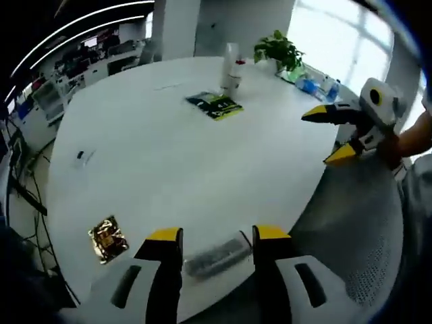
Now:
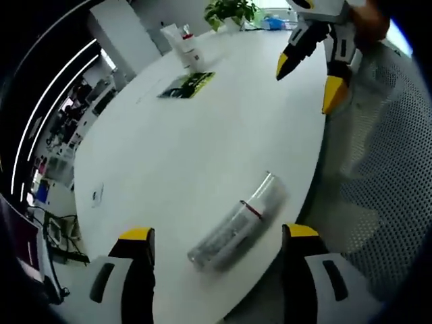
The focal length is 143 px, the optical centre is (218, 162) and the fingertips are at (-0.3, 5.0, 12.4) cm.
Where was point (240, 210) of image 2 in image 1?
[238, 237]
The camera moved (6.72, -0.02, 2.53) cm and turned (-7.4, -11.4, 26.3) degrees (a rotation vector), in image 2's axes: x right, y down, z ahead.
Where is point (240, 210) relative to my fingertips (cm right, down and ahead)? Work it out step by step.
In image 1: (238, 237)
Lens distortion: too large to triangulate
Depth ≈ 12.7 cm
Right of the camera ≈ 2.0 cm
Down from the camera ≈ 4.5 cm
From the fingertips = (right, down, depth) - fingertips = (2.0, 4.5, 12.7) - (-0.3, 5.0, 12.4) = (2.3, -0.5, 0.3) cm
Is that point where the fingertips would close? maybe
